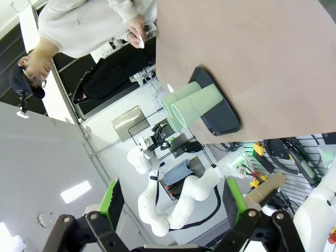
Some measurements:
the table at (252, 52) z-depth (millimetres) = 357
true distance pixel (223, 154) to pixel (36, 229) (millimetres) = 3478
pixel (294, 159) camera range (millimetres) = 557
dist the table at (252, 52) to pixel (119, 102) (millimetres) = 4576
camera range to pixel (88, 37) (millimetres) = 765
